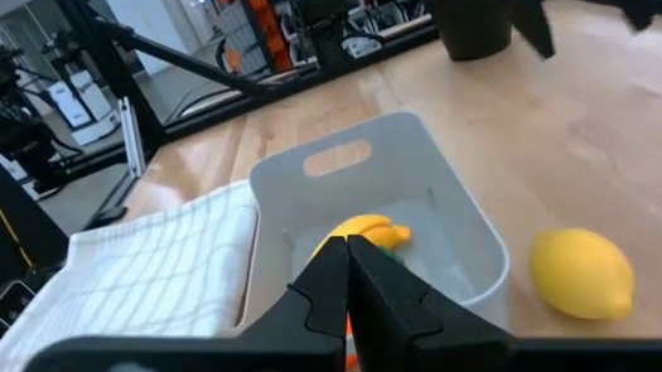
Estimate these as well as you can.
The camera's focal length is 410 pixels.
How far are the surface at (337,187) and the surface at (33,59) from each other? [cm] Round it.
approx 584 centimetres
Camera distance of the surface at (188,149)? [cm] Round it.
The camera is 68 centimetres from the surface at (188,149).
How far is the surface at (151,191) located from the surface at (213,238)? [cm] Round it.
It's about 26 centimetres.
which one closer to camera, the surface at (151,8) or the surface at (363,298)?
The surface at (363,298), by the look of it.
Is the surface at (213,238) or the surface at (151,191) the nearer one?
The surface at (213,238) is nearer the lens.
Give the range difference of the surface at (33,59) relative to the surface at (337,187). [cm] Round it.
About 432 centimetres further away.
